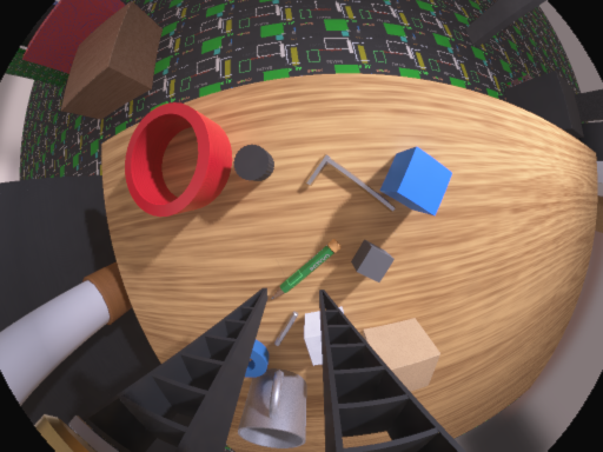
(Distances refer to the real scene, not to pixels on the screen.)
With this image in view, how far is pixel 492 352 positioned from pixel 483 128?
0.400m

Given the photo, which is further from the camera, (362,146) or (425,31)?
(425,31)

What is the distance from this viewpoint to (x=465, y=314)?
0.206 metres

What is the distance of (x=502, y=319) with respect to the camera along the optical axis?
209mm

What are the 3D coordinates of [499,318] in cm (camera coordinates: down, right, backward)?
(15.5, 33.3, -20.9)

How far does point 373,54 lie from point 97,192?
123.2 cm

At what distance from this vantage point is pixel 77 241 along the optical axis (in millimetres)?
271

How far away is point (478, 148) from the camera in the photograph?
0.166 metres

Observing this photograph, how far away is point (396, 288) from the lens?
7.85 inches

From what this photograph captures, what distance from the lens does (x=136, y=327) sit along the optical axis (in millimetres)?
412

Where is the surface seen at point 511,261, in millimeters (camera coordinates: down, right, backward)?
(53, 310, -190)

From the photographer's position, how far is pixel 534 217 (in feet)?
0.576

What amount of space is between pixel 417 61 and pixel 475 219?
109.8 cm

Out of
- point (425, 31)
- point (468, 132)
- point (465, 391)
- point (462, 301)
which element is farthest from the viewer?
point (425, 31)

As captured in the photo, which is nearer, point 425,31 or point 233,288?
point 233,288

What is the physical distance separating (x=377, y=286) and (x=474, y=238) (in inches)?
5.32

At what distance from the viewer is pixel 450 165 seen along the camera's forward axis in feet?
0.567
